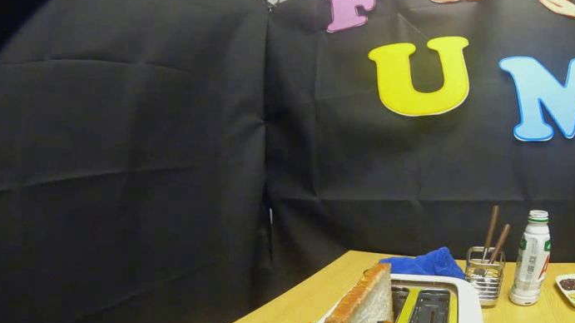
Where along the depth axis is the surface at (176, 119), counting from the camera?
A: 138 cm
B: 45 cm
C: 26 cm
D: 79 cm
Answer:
D
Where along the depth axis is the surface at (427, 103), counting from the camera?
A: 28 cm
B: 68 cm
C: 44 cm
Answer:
B
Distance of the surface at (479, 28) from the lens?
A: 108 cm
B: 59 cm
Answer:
B
